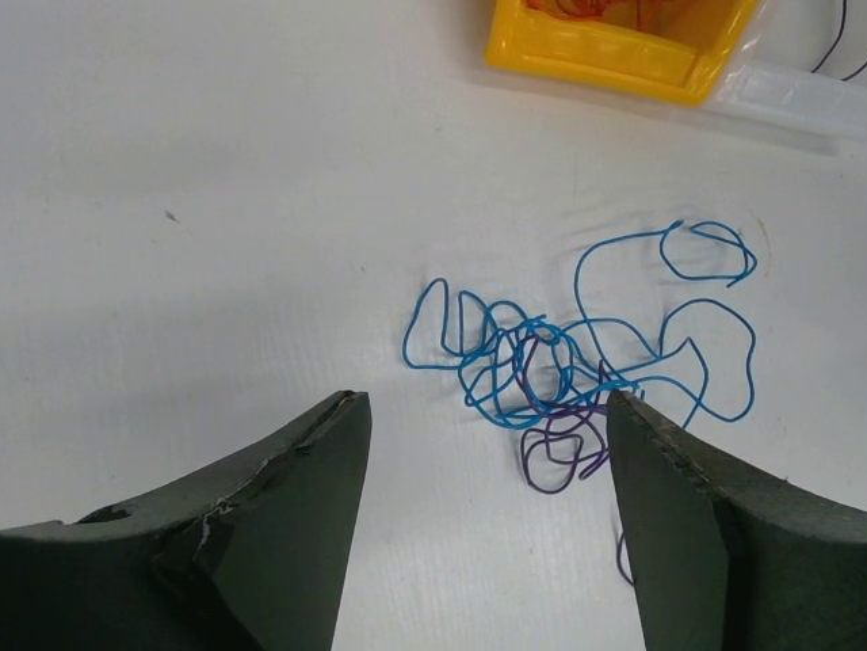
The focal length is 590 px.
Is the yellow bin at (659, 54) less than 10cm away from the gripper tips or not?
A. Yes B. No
B
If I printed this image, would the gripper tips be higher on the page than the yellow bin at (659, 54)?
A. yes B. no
B
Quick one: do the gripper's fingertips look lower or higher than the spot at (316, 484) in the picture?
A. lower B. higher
B
